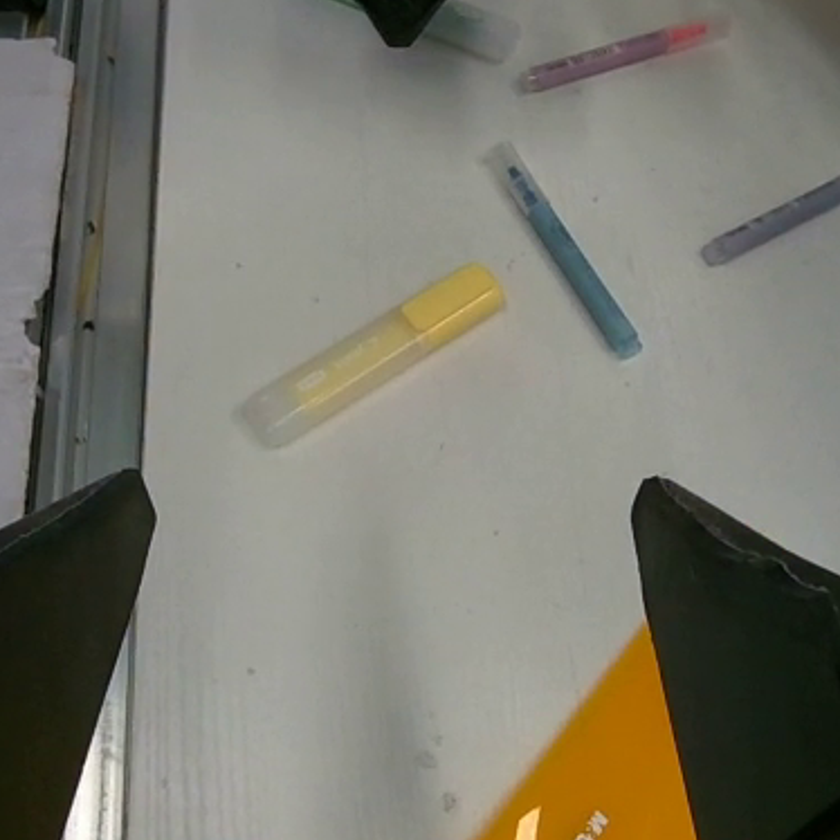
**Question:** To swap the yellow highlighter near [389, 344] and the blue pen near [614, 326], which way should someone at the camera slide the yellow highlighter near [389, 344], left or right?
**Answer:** Right

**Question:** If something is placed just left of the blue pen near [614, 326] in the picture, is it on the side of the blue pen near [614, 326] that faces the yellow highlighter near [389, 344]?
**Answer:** Yes

